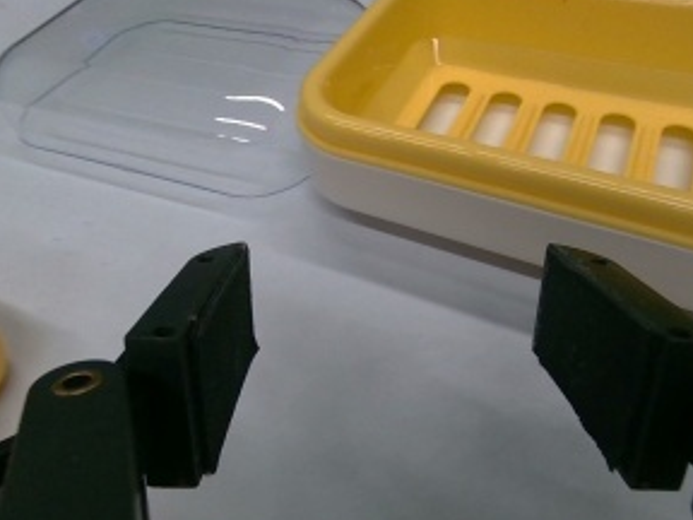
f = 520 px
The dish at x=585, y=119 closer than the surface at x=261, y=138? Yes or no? yes
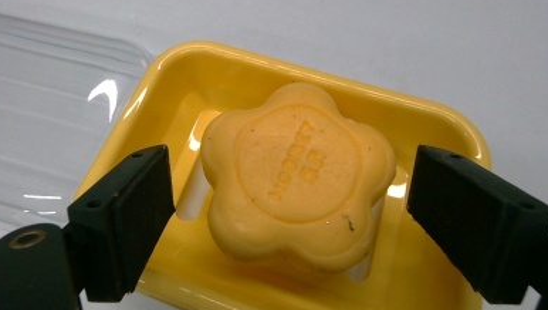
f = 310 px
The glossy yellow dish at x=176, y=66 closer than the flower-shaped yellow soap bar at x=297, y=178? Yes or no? no
